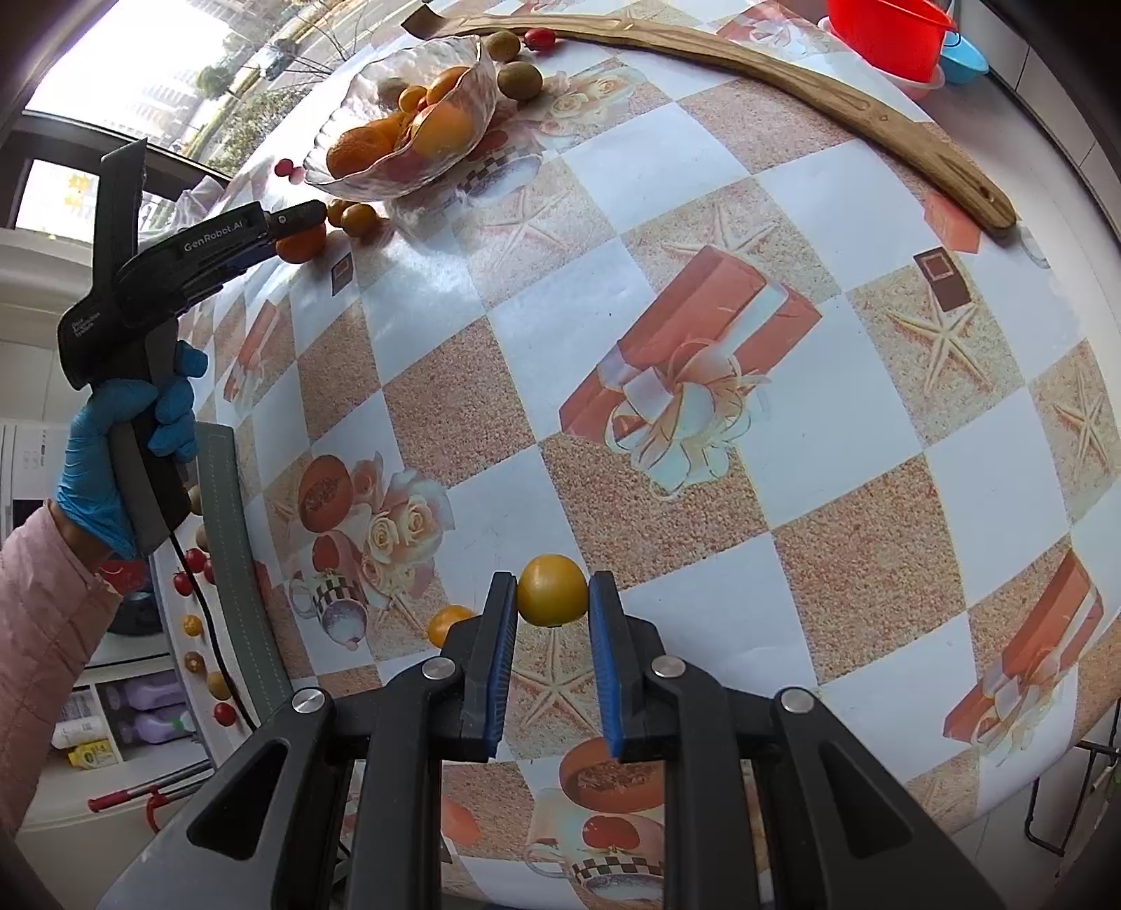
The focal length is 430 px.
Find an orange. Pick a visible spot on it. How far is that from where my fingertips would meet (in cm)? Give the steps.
Where the fingertips would meet: pixel (553, 597), depth ~ 12.9 cm
Orange: pixel (551, 586), depth ~ 11.2 cm
Forward = object depth - fingertip depth = 11.2 - 12.9 = -1.7 cm
Right of the fingertips ~ -0.1 cm
Down from the fingertips ~ -0.8 cm
Straight-line distance = sqrt(forward**2 + right**2 + down**2) = sqrt((-1.7)**2 + (-0.1)**2 + (-0.8)**2) = 1.9 cm
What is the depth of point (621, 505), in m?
0.153
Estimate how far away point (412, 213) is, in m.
0.201
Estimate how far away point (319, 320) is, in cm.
22.7
